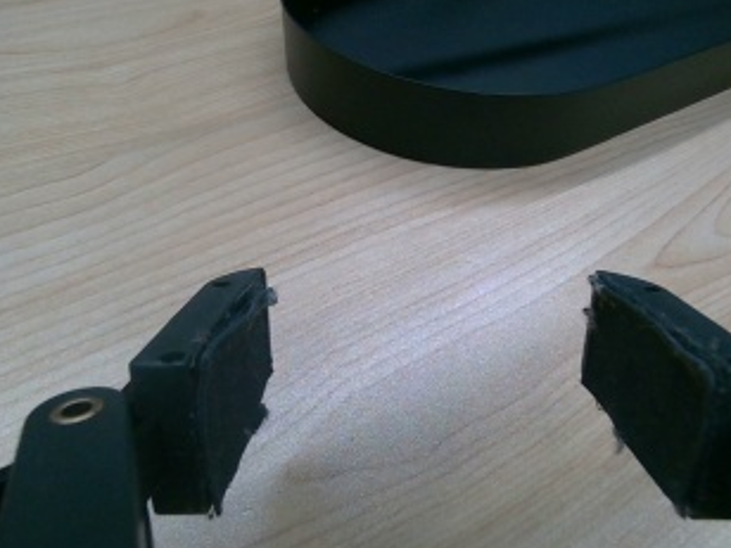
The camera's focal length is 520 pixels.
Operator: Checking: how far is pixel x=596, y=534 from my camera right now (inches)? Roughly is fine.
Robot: 4
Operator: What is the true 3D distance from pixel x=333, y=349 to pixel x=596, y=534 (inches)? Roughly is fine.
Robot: 3
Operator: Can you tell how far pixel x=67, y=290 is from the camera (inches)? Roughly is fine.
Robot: 6
